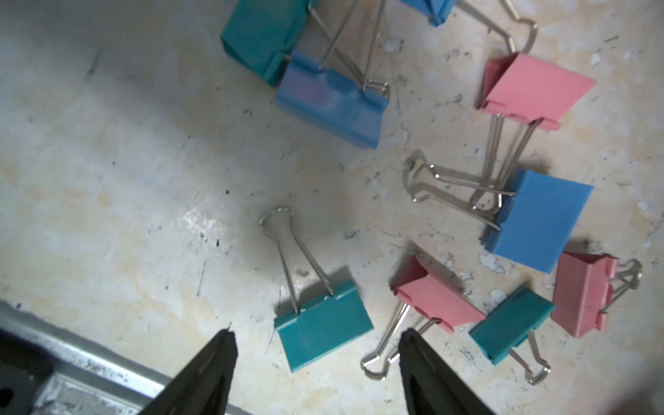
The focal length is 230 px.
To place the blue clip @ column 538, row 217 at the small teal fold-back binder clip @ column 330, row 320, would a person move it down or up in the picture?
Options: up | down
down
Does the blue clip @ column 538, row 217 lie to the right of the gripper in the frame?
Options: No | Yes
Yes
If the goal is alignment with the pink binder clip @ column 584, row 296, is the correct sideways move for the gripper right or left?
Options: left | right
right
which way does the blue clip @ column 538, row 217 need to move to get to the small teal fold-back binder clip @ column 330, row 320? left or right?
Options: right | left
left
in the photo, does the pink binder clip @ column 584, row 296 have to go down or up to get to the blue clip @ column 538, row 217?
Options: down | up
up
